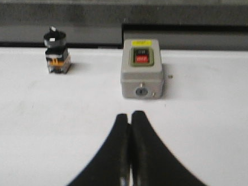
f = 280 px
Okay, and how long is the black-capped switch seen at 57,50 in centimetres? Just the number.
7.5
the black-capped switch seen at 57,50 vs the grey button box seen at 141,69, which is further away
black-capped switch
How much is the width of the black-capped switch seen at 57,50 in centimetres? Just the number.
3.4
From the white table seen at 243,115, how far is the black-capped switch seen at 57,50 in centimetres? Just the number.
28.3
